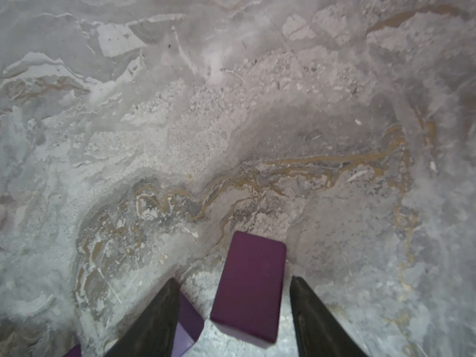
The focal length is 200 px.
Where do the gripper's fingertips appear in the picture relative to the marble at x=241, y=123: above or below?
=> below
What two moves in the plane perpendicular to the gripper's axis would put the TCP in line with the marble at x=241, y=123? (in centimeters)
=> right by 0.1, then up by 6.3
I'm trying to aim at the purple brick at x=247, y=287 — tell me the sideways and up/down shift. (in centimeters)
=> right by 0.4, then up by 0.2
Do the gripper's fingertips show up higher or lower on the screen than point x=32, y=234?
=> lower
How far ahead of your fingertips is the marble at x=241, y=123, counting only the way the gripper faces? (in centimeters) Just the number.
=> 4.9
